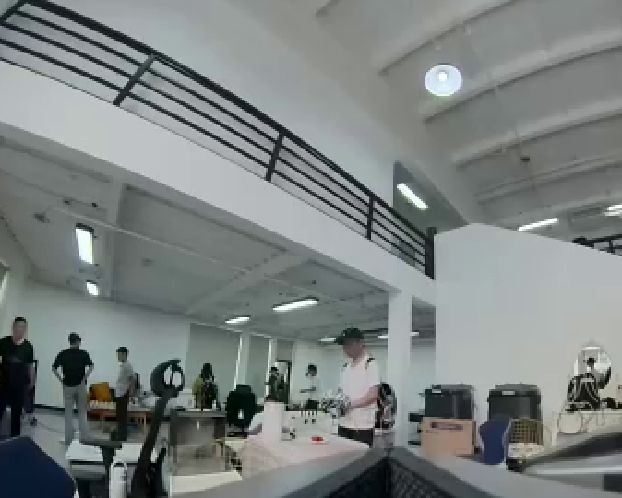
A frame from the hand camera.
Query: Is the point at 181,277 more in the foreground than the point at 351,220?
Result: no
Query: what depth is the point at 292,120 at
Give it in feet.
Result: 11.5 ft
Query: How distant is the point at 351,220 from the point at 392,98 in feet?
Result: 9.7 ft
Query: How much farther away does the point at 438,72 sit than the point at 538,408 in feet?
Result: 5.0 ft
